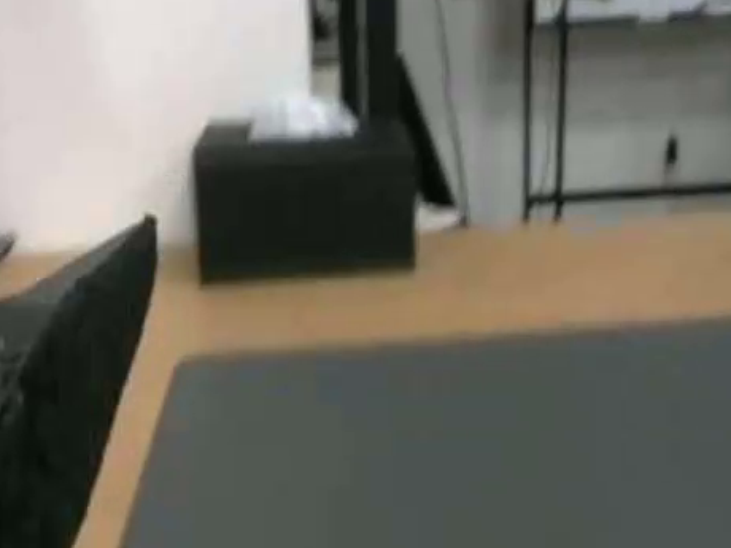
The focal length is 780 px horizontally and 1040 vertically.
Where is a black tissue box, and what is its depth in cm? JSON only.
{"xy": [290, 207], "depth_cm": 69.3}
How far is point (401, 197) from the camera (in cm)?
70.6
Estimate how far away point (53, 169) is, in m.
0.781
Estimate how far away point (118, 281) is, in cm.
11.5
